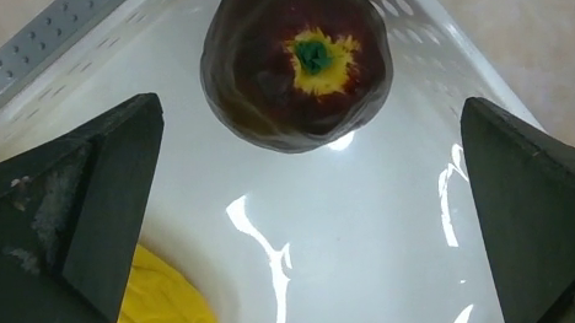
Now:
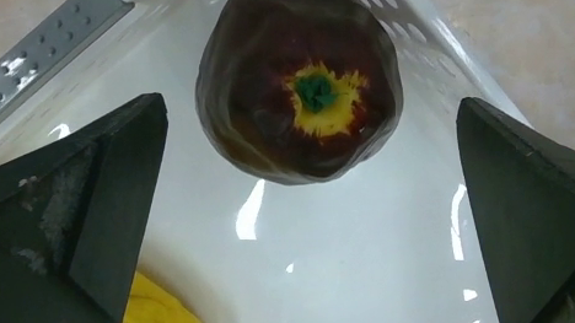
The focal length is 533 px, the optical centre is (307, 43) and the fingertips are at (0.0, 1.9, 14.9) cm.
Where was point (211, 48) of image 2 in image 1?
[216, 25]
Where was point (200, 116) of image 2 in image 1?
[206, 86]
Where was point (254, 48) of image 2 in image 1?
[257, 17]
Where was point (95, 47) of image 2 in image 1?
[107, 24]
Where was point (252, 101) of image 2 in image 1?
[255, 64]
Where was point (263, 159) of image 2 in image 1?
[264, 119]
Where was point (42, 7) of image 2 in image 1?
out of view
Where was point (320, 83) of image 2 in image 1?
[317, 47]
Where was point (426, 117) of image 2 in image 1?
[414, 97]
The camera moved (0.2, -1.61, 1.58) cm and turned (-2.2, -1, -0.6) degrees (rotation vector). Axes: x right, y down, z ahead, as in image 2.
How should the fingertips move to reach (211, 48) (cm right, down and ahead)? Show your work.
Match in image 1: (216, 25)
Lens distortion: small
Corrected for the turn = (216, 25) rotated by (2.2, 1, 0.6) degrees = (226, 4)
Shift in y = 4 - 48 = -44 px
Pixels from centre = 4 - 43 = -39 px
Depth = (focal length * move down - pixels from centre * move ahead) / shift = (533 * (-1.61) - (-39) * 1.58) / (-44) = (-858.13 - (-61.62)) / (-44) = -796.51 / (-44) = 18.1 cm
Right of the camera = (x - centre x) * depth / focal length = (211 - 307) * 18.1 / 533 = -3.3 cm
Down from the camera = (y - centre y) * depth / focal length = (48 - 43) * 18.1 / 533 = 0.2 cm
Offset = (right, down, depth) - fingertips = (-3.3, 0.2, 18.1) - (0.0, 1.9, 14.9) = (-3.3, -1.7, 3.2) cm
Between the fingers? no
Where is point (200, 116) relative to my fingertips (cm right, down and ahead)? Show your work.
Match in image 1: (206, 86)
Lens distortion: small
Corrected for the turn = (206, 86) rotated by (2.2, 1, 0.6) degrees = (215, 64)
Shift in y = 64 - 116 = -52 px
Pixels from centre = 64 - 43 = 21 px
Depth = (focal length * move down - pixels from centre * move ahead) / shift = (533 * (-1.61) - 21 * 1.58) / (-52) = (-858.13 - 33.18) / (-52) = -891.31 / (-52) = 17.1 cm
Right of the camera = (x - centre x) * depth / focal length = (200 - 307) * 17.1 / 533 = -3.4 cm
Down from the camera = (y - centre y) * depth / focal length = (116 - 43) * 17.1 / 533 = 2.3 cm
Offset = (right, down, depth) - fingertips = (-3.4, 2.3, 17.1) - (0.0, 1.9, 14.9) = (-3.4, 0.4, 2.2) cm
Between the fingers? no
